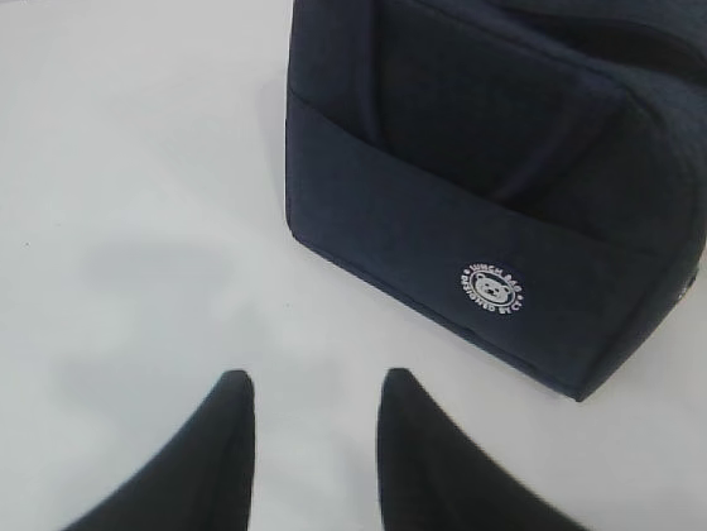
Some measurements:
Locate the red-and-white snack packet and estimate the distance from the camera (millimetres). not visible
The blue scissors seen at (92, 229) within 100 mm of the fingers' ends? no blue scissors in view
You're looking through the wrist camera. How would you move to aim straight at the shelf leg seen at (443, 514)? no shelf leg visible
